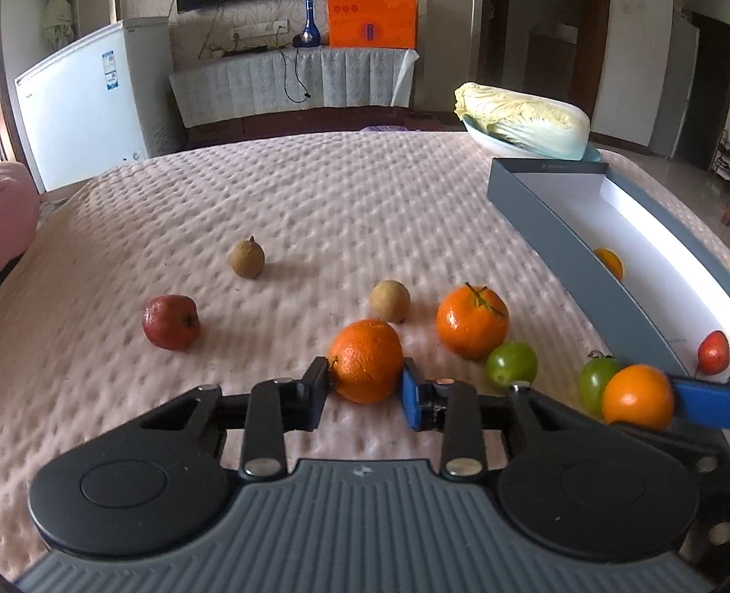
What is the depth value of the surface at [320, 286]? 222 mm
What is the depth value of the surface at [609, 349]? 175 mm
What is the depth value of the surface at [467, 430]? 75 mm
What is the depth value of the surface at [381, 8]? 1168 mm
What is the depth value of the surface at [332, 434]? 149 mm
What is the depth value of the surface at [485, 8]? 1436 mm
